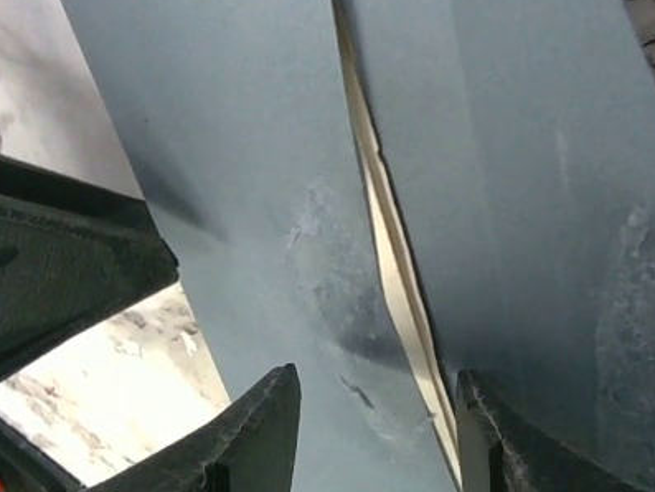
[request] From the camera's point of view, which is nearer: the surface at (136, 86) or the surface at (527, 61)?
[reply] surface at (527, 61)
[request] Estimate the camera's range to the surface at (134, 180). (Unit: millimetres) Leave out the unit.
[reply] 201
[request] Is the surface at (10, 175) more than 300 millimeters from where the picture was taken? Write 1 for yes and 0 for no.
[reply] 0
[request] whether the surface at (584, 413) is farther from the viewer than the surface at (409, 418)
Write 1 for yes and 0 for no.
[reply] 0
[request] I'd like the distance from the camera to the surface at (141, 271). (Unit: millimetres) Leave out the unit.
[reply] 164
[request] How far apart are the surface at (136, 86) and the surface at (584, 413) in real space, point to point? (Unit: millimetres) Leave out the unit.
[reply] 137
